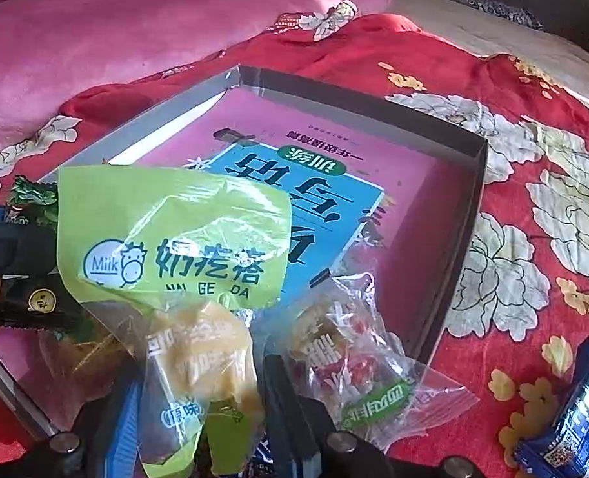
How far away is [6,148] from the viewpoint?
1.015ft

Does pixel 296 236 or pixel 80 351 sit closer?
pixel 80 351

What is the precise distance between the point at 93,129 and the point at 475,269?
328 millimetres

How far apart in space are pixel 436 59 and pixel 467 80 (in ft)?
0.188

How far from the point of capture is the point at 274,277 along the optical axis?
0.387 ft

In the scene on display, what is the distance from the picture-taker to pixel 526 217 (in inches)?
9.83

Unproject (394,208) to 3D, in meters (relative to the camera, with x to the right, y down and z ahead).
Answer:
(0.063, -0.019, 0.241)

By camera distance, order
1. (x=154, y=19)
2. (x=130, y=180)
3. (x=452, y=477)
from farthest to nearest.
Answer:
(x=154, y=19) → (x=130, y=180) → (x=452, y=477)

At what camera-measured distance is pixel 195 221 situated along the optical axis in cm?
10.6

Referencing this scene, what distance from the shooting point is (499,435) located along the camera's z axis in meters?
0.139

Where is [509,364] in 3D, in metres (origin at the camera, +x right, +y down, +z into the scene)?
(0.108, 0.056, 0.166)

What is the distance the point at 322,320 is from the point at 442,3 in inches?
60.53

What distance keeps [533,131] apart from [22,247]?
44.5 cm

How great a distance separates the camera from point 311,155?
0.913 feet

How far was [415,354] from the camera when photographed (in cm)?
15.3

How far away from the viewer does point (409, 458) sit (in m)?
0.136

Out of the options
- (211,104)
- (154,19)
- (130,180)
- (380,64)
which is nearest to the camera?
(130,180)

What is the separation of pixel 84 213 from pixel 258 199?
5.1 cm

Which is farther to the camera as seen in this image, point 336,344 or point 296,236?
point 296,236

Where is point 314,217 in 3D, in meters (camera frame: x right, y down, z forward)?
(0.012, -0.013, 0.230)

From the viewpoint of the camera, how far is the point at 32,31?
29.2cm

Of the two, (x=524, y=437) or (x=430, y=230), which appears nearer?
(x=524, y=437)

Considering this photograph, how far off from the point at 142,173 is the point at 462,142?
24.7 centimetres
